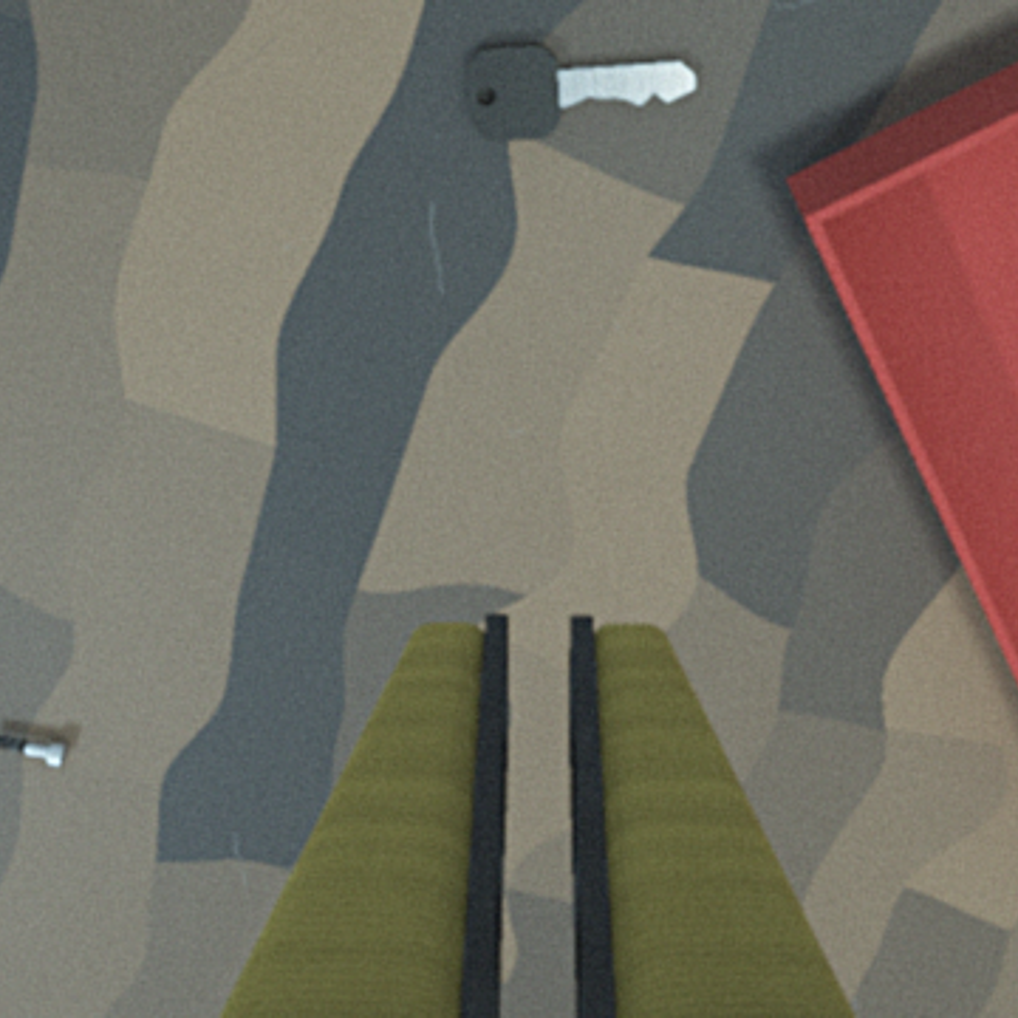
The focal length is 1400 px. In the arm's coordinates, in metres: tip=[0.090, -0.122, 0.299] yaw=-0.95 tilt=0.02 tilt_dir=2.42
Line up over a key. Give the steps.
Key: pixel (552, 89)
Where the gripper would land: (557, 39)
Gap right in the image ≈ -0.001 m
Gap up in the image ≈ -0.009 m
Image right, in the arm's axes = (cos(yaw), sin(yaw)) = (cos(-0.95), sin(-0.95)) = (0.582, -0.813)
Image up, in the arm's axes = (-sin(yaw), cos(yaw)) = (0.813, 0.582)
Move = gap right × image right + gap up × image up = -0.001 × (0.582, -0.813) + (-0.009) × (0.813, 0.582) = (-0.008, -0.004) m
Target = tip + move = (0.090, -0.122) + (-0.008, -0.004) = (0.082, -0.126) m
Length of the move = √((-0.008)² + (-0.004)²) = 0.009 m
Lined up to begin with (within 0.02 m)? 0.009 < 0.02, so yes
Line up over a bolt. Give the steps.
Bolt: pixel (35, 747)
Where the gripper would land: (557, 39)
Gap right in the image ≈ -0.140 m
Gap up in the image ≈ -0.184 m
Image right, in the arm's axes = (cos(yaw), sin(yaw)) = (cos(-0.95), sin(-0.95)) = (0.582, -0.813)
Image up, in the arm's axes = (-sin(yaw), cos(yaw)) = (0.813, 0.582)
Move = gap right × image right + gap up × image up = -0.140 × (0.582, -0.813) + (-0.184) × (0.813, 0.582) = (-0.231, 0.007) m
Target = tip + move = (0.090, -0.122) + (-0.231, 0.007) = (-0.141, -0.115) m
Length of the move = √((-0.231)² + 0.007²) = 0.231 m
Lined up to begin with (within 0.02 m)? 0.231 ≥ 0.02, so no
